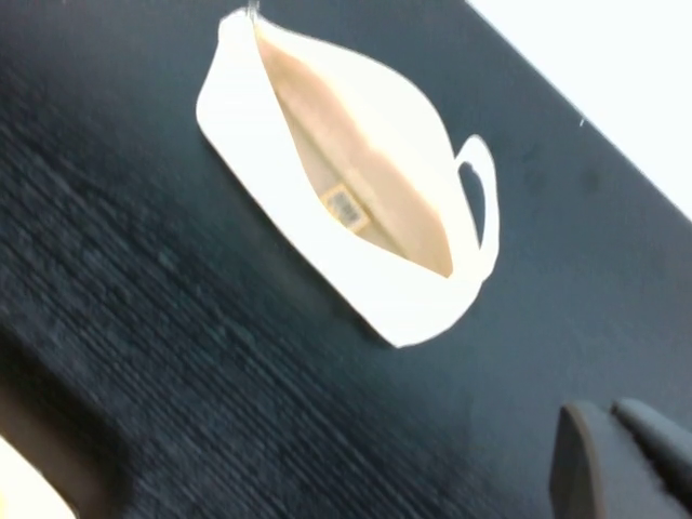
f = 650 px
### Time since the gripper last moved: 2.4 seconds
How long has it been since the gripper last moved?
2.4 seconds

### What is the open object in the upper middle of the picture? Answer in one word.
Pouch

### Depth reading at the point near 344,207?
roughly 420 mm

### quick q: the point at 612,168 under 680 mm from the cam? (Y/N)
Y

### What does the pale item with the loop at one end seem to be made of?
It seems to be made of fabric or another soft, flexible material.

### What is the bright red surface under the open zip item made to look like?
The surface isn't bright red; it is dark, a blackish blue-grey.

